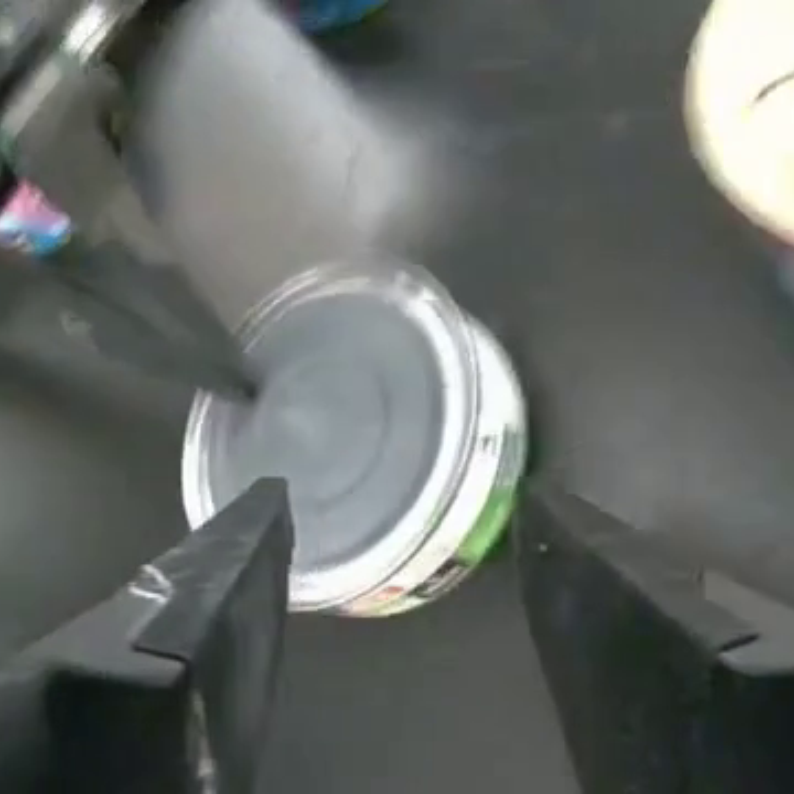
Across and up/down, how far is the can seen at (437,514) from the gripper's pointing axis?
right 0.008 metres and down 0.020 metres
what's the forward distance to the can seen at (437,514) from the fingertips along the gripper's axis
0.037 metres
